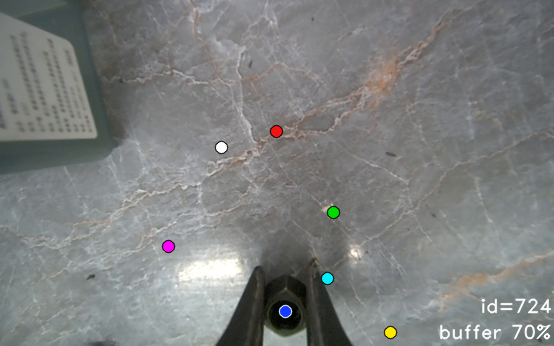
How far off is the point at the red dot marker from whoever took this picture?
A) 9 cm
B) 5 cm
A)
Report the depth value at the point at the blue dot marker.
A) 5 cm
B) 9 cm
B)
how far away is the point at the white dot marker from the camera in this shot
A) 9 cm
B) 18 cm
A)
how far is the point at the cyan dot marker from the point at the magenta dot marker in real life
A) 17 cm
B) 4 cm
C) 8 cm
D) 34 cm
C)
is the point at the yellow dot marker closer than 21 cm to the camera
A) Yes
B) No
A)
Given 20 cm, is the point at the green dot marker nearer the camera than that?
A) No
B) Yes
B)
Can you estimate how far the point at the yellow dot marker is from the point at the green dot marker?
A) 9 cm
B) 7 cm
B)
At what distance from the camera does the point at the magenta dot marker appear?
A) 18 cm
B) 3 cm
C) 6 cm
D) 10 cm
D)
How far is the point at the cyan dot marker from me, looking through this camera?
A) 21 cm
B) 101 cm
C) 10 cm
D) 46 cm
C)
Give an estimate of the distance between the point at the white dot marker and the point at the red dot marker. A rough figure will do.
3 cm.
